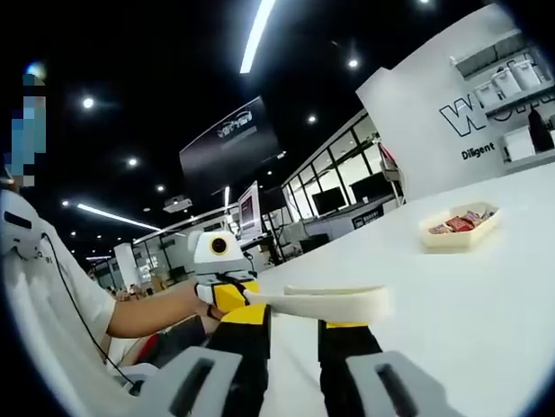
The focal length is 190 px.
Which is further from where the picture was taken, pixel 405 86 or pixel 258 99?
pixel 405 86

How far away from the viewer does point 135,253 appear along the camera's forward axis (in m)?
4.340

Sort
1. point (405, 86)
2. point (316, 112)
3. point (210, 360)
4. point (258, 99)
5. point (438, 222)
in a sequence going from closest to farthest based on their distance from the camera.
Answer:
1. point (210, 360)
2. point (438, 222)
3. point (258, 99)
4. point (405, 86)
5. point (316, 112)

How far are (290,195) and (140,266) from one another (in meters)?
4.975

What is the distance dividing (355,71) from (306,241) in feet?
9.247

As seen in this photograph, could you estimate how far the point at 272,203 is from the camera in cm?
276.8

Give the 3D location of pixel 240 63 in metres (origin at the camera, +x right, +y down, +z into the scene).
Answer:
(-0.447, -1.635, 1.645)

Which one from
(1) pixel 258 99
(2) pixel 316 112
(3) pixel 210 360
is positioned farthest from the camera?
(2) pixel 316 112

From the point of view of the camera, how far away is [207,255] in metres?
0.268

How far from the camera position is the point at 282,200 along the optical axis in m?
2.807

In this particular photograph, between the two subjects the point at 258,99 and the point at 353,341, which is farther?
the point at 258,99

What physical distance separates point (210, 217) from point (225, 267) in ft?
16.074

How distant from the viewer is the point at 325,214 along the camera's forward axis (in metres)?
2.973

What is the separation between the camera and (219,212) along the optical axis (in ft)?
16.014

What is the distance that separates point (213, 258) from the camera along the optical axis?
0.269 m

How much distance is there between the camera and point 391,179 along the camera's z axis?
7.615ft

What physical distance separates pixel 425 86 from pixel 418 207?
223.5 cm

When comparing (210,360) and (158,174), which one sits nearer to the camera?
(210,360)

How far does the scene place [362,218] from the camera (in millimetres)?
2159

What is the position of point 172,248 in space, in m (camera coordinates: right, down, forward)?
(-2.932, 1.043, 4.583)

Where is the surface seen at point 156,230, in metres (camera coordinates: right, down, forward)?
(-3.477, 0.555, 4.575)

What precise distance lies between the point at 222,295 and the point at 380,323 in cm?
18.6

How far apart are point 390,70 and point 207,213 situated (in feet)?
16.768
